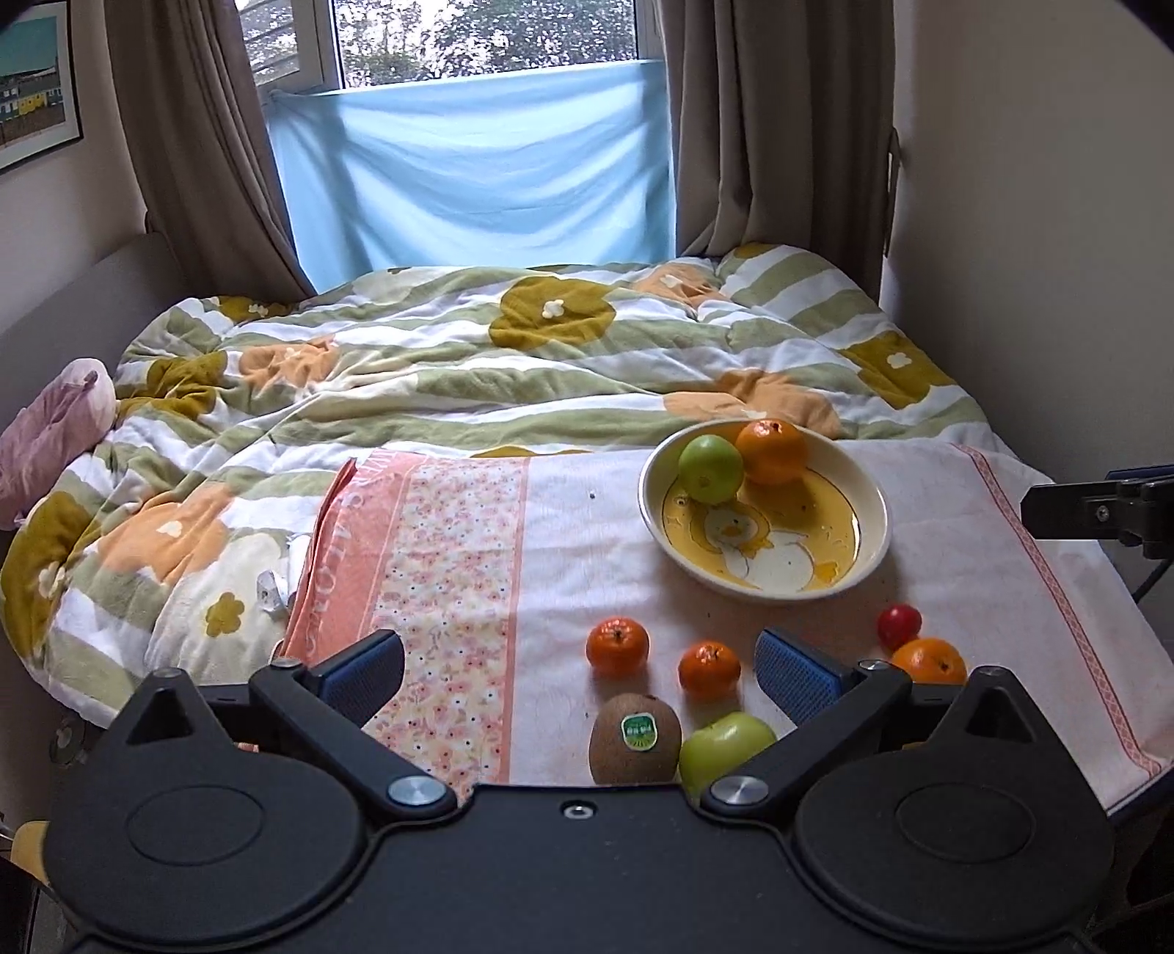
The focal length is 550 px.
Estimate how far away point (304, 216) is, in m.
1.364
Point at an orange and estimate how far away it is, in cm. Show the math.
Position in the image: (772, 448)
Opposite edges: (762, 420), (784, 483)
Size in the image = sqrt((784 - 762)^2 + (483 - 420)^2) = 67 px
Actual size: about 5.4 cm
Distance from the camera = focal length * actual size / size in the image = 550 * 5.4 / 67 = 44.3 cm
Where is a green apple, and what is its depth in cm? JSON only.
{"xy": [715, 750], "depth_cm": 24.9}
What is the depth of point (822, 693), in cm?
10.1
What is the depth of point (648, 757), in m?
0.260
